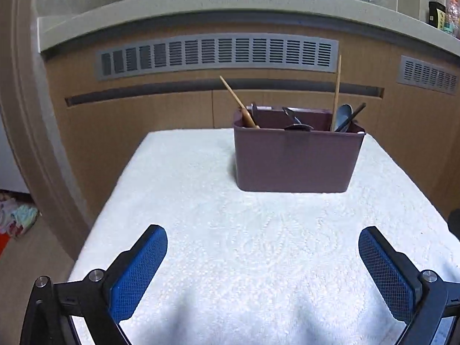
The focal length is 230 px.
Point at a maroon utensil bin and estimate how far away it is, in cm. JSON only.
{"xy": [276, 160], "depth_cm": 31.4}
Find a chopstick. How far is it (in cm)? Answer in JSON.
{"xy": [247, 118], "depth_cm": 33.1}
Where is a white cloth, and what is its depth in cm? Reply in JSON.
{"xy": [261, 287], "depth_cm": 20.9}
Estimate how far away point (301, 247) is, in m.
0.256
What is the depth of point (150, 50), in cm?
42.9
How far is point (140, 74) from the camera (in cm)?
45.3
